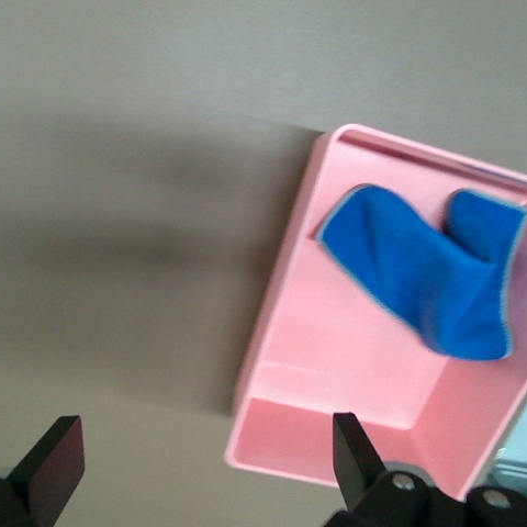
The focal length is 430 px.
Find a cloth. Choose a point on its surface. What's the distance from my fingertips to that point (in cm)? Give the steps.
Where the fingertips would meet: pixel (209, 419), depth ≈ 16.4 cm
Cloth: pixel (422, 269), depth ≈ 41.5 cm
Forward = object depth - fingertip depth = 41.5 - 16.4 = 25.1 cm
Right of the fingertips ≈ 19.2 cm
Down from the fingertips ≈ -5.6 cm
Total distance = √(forward² + right² + down²) = √(25.1² + 19.2² + (-5.6)²) = 32.1 cm
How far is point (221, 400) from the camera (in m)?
0.50
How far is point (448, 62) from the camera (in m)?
0.38
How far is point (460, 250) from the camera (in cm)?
39.7
